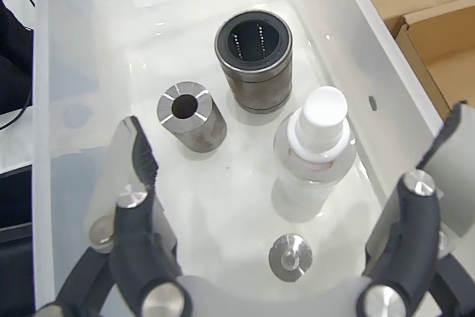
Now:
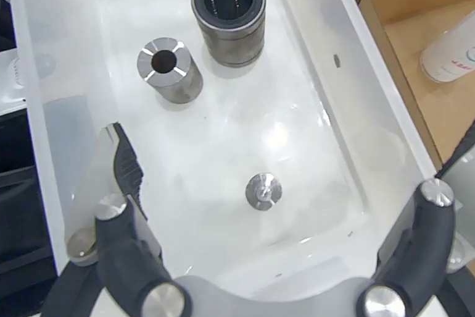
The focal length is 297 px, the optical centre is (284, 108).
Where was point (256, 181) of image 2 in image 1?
[281, 244]
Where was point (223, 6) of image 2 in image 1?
[248, 49]
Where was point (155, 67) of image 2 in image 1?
[175, 111]
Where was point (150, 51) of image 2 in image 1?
[171, 96]
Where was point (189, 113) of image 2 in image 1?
[211, 163]
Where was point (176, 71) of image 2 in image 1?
[197, 116]
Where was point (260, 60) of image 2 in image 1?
[288, 106]
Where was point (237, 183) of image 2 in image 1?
[260, 245]
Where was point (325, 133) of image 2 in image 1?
[361, 187]
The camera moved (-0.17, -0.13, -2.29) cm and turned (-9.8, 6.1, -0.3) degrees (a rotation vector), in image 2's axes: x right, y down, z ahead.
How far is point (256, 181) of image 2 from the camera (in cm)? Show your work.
Match in image 1: (281, 244)
Lens distortion: small
Corrected for the turn = (281, 244) rotated by (9.8, -6.1, 0.3) degrees = (250, 187)
Shift in x = 250 - 256 = -6 px, too small to triangulate
Estimated depth ≈ 24.9 cm
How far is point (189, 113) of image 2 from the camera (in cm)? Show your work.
Match in image 1: (211, 163)
Lens distortion: small
Corrected for the turn = (211, 163) rotated by (9.8, -6.1, 0.3) degrees = (178, 112)
Shift in x = 178 - 189 = -11 px
Pixels from centre = 178 - 284 = -106 px
Depth = (focal length × move right - pixels from centre × move ahead) / shift = (297 × (-0.17) - (-106) × (-2.29)) / (-11) = (-50.49 - 242.74) / (-11) = -293.23 / (-11) = 26.7 cm
